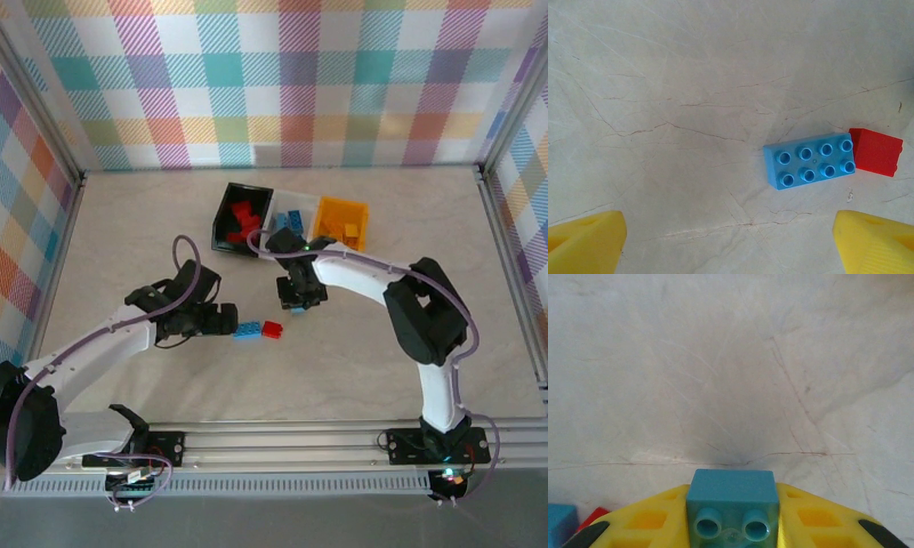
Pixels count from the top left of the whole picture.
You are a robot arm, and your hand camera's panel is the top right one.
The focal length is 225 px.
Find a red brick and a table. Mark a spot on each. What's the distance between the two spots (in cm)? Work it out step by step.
Red brick: pixel (875, 151), depth ≈ 17.5 cm
Table: pixel (662, 85), depth ≈ 16.4 cm
Gap across the image ≈ 17.1 cm
Depth gap = 17.5 - 16.4 = 1.1 cm
Straight-line distance = sqrt(gap across the image^2 + depth gap^2) = sqrt(17.1^2 + 1.1^2) = 17.1 cm
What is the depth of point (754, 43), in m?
0.172
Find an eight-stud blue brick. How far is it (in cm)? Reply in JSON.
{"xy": [810, 161], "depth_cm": 16.3}
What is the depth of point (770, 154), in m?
0.161
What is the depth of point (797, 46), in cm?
17.6
